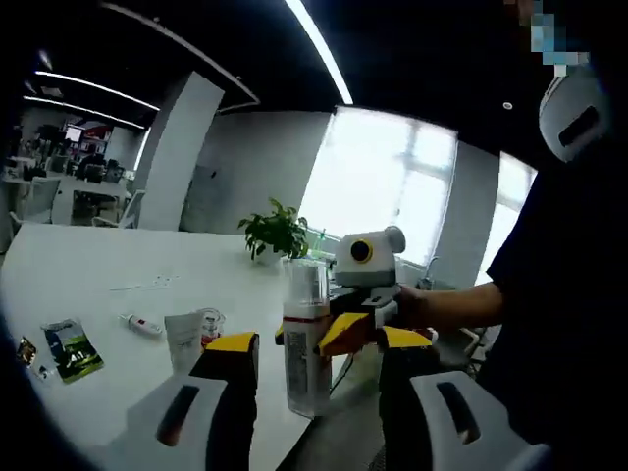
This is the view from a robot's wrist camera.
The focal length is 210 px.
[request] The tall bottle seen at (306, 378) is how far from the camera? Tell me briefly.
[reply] 0.12m, roughly.
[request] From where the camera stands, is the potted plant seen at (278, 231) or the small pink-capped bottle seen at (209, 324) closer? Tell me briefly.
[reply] The nearer one is the small pink-capped bottle.
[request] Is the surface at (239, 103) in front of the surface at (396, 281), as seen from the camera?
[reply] No
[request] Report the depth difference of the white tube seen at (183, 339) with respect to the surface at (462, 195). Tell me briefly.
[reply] Looks like -1.82m.
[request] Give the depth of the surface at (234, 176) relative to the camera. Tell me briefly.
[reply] Close to 3.13m.
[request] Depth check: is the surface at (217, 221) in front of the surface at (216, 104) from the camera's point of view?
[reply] No
